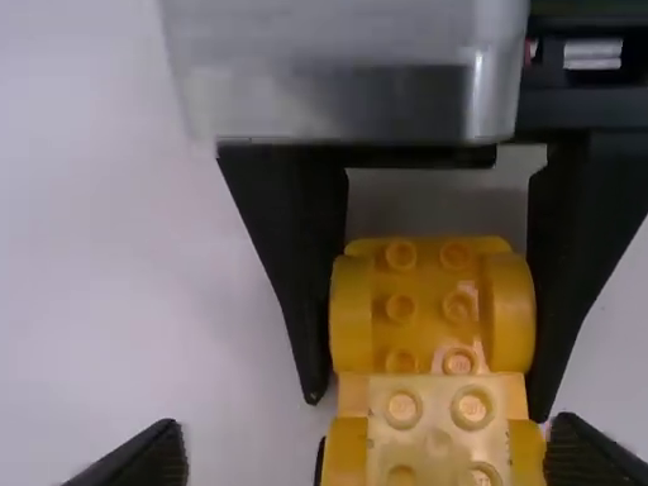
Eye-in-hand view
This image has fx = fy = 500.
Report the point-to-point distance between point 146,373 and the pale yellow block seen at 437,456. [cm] 10.1 cm
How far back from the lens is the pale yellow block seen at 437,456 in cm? 10.6 cm
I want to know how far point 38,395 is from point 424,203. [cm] 14.5 cm
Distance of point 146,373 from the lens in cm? 16.3 cm
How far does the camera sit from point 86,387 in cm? 16.4 cm
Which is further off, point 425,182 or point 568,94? Point 425,182
